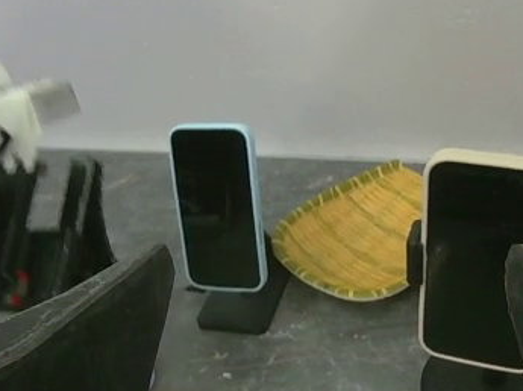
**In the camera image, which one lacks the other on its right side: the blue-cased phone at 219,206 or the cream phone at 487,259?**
the cream phone

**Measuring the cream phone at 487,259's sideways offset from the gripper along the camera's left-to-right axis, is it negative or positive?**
positive

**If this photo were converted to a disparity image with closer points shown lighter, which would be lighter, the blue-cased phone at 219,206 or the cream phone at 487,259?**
the cream phone

